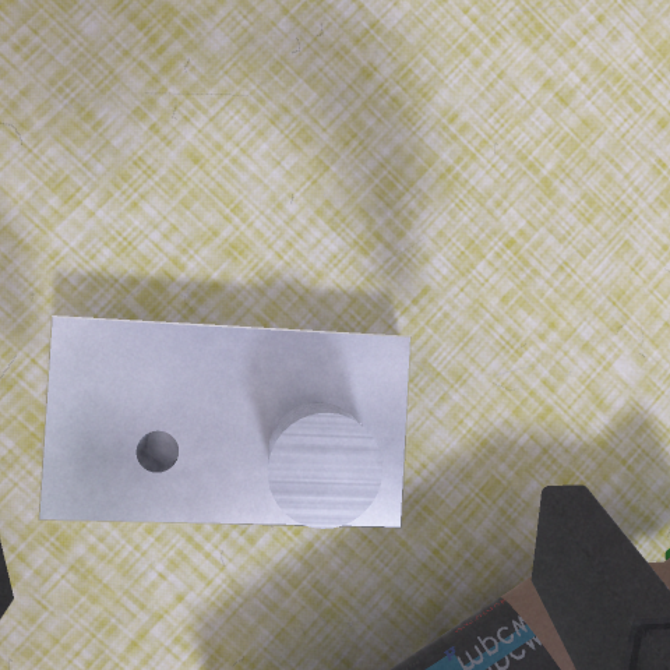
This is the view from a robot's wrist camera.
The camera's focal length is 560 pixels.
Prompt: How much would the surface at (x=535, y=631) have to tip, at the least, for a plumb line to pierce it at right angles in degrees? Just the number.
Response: 71

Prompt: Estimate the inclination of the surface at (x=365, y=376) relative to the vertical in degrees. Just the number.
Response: 90

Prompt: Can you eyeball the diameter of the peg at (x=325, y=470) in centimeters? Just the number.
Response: 2.8

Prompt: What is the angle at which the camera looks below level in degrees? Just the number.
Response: 84

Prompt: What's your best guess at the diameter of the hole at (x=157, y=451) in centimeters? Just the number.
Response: 1.2

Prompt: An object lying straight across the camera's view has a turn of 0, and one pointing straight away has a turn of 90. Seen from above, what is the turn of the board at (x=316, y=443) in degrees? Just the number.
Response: 3

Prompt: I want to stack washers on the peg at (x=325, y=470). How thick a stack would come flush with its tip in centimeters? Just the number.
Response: 2.5

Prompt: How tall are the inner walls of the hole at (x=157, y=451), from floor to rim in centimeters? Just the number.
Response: 1.3

